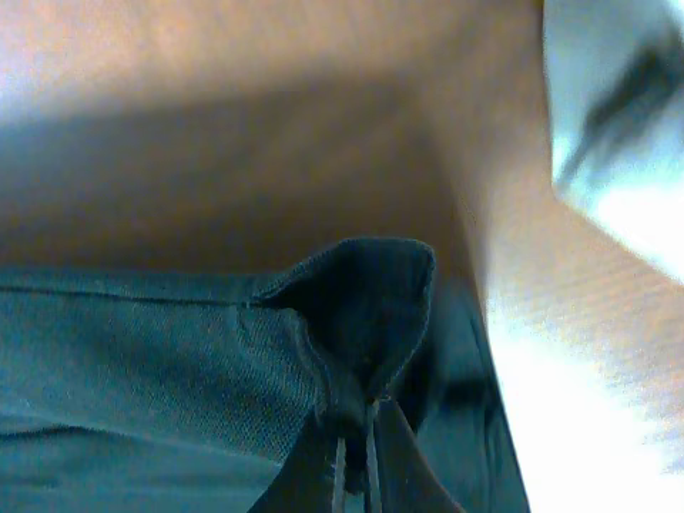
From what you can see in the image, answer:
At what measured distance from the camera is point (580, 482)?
0.20 metres

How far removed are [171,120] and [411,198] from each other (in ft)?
0.39

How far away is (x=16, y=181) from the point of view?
0.844 feet

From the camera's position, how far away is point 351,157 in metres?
0.20

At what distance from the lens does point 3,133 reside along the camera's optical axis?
0.25 meters

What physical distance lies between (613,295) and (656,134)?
0.228ft

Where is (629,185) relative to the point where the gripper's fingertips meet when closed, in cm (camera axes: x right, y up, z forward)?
(8.8, 5.7, 4.6)

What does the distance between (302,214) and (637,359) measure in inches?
5.93

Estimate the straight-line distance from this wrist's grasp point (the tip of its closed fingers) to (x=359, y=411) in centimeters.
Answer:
1.6

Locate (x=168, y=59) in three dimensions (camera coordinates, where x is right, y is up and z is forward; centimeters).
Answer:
(-8.0, 9.1, 21.3)

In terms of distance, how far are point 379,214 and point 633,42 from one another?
0.355 feet

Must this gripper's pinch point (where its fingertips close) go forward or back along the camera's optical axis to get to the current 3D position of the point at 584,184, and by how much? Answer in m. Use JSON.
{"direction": "forward", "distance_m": 0.062}

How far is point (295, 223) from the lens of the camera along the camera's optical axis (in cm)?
21.2

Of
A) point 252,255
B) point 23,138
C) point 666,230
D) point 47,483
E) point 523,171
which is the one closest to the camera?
point 666,230

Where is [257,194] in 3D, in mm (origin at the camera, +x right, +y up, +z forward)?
(-39, 29, 214)

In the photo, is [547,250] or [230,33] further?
[230,33]

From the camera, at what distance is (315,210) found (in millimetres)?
207

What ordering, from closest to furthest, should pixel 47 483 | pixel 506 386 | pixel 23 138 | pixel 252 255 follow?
pixel 506 386
pixel 252 255
pixel 23 138
pixel 47 483

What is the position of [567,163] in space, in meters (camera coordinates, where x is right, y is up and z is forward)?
(0.083, 0.034, 0.167)

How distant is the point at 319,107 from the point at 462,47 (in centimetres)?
6.2

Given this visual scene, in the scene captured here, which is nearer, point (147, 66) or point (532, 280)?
point (532, 280)

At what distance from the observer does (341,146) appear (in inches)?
7.78

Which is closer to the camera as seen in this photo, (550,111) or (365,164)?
(550,111)

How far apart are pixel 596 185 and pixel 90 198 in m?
0.24

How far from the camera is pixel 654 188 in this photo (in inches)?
5.42

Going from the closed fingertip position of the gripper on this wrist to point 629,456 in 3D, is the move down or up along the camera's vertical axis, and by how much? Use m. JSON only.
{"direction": "down", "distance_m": 0.049}

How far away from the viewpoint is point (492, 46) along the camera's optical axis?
17.2cm
